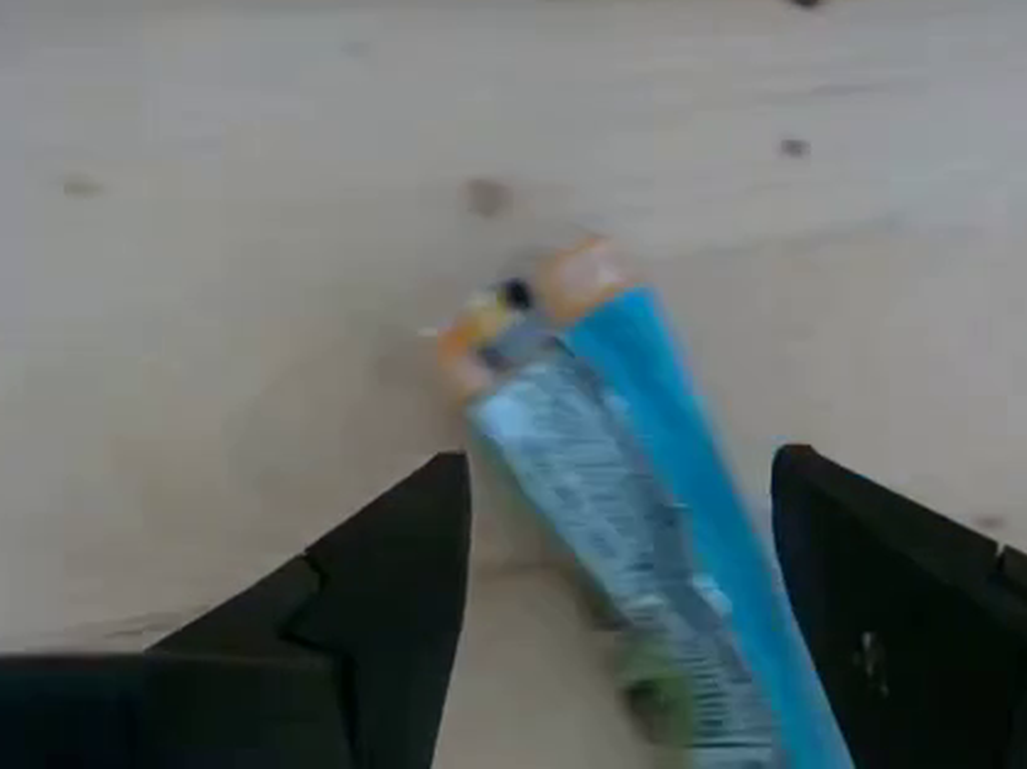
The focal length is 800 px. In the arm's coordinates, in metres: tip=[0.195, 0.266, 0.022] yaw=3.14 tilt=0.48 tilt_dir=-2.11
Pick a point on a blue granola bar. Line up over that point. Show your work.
Blue granola bar: at (613, 438)
Spot straight below the gripper: (584, 464)
Gap right in the picture ≈ 0.004 m
Gap up in the picture ≈ 0.004 m
Picture right, in the arm's axes = (cos(yaw), sin(yaw)) = (cos(3.14), sin(3.14)) = (-1.000, 0.002)
Picture up, in the arm's axes = (-sin(yaw), cos(yaw)) = (-0.002, -1.000)
Move = gap right · picture right + gap up · picture up = 0.004 · (-1.000, 0.002) + 0.004 · (-0.002, -1.000) = (-0.004, -0.004) m
New position = tip + move = (0.195, 0.266) + (-0.004, -0.004) = (0.191, 0.262) m
Length of the move = √((-0.004)² + (-0.004)²) = 0.006 m
Lined up to begin with (within 0.02 m)? 0.006 < 0.02, so yes
